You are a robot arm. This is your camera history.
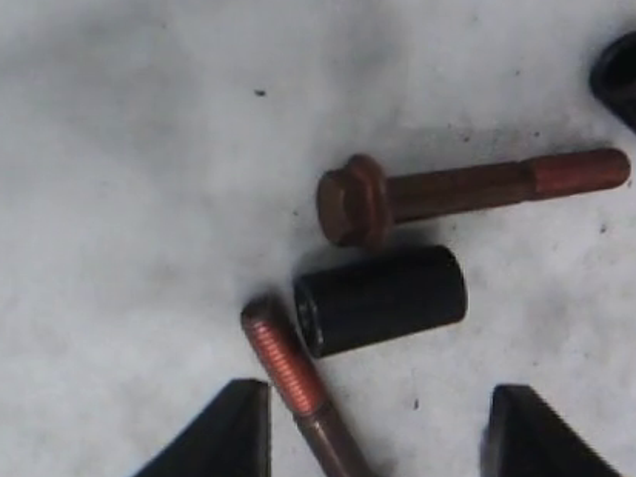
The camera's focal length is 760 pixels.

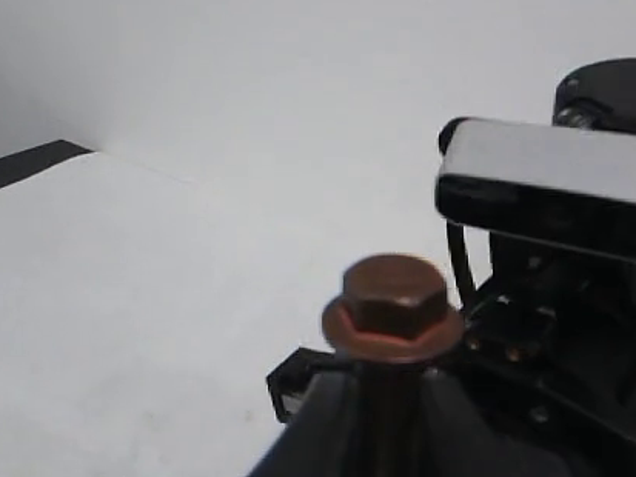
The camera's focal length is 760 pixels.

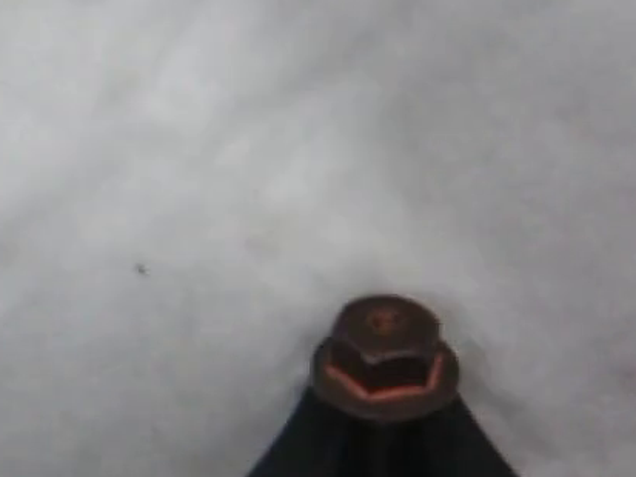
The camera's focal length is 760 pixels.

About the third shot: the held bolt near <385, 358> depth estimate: 3.9 inches
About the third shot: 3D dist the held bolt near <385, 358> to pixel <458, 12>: 1.9 inches
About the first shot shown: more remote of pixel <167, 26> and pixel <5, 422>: Pixel <5, 422>
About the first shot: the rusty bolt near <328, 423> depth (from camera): 6.8 inches
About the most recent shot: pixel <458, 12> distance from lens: 4.0 inches
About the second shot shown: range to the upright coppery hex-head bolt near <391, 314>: 3.9 inches
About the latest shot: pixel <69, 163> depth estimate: 4.4 inches
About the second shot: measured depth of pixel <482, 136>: 7.9 inches
